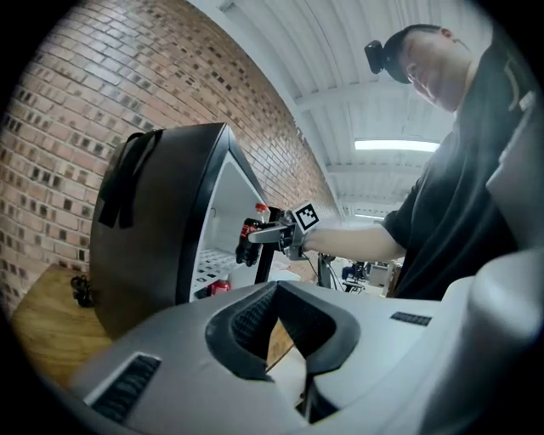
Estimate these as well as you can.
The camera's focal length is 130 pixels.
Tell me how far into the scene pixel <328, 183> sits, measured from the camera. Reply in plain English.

The distance between the lens and pixel <328, 183> is 2.864 metres.

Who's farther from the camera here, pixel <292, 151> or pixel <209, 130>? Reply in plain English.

Seen from the camera, of pixel <292, 151> and pixel <209, 130> the further one is pixel <292, 151>.

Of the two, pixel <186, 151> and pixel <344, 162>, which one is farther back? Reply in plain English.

In terms of distance to the camera, between pixel <186, 151> and pixel <344, 162> the larger belongs to pixel <344, 162>.

